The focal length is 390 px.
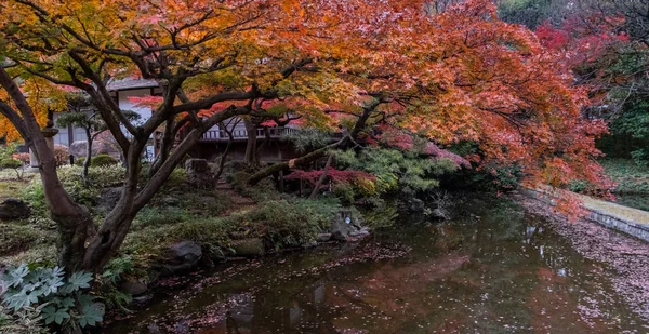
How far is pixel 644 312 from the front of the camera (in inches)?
226

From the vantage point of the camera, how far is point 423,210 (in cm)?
1434

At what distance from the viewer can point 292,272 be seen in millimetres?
7648

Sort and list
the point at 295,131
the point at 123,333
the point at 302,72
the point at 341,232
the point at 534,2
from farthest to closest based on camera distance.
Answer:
the point at 534,2 → the point at 295,131 → the point at 341,232 → the point at 302,72 → the point at 123,333

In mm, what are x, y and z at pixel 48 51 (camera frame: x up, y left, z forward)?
(1409, 3365, 4777)

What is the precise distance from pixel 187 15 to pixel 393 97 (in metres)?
3.93

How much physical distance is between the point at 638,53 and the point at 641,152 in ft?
23.0

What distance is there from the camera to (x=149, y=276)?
6.83 metres

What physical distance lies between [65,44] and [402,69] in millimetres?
4363

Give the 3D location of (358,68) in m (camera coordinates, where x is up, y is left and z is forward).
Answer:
(1.45, -0.50, 5.79)

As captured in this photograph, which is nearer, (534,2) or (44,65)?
(44,65)

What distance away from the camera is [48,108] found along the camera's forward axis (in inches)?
359

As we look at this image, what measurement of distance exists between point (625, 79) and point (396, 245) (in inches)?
667

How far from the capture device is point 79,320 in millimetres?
4727

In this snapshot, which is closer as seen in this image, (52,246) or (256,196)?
(52,246)

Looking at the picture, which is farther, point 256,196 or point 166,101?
point 256,196

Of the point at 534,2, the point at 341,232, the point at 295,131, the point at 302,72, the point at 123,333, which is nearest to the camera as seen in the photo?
the point at 123,333

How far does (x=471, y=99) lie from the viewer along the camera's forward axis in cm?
588

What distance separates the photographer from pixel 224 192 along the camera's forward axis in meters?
11.5

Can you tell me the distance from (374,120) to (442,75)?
488cm

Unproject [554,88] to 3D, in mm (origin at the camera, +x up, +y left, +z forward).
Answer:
(1251, -3641, 6215)

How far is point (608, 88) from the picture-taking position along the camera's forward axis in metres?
17.8

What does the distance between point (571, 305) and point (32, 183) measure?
450 inches
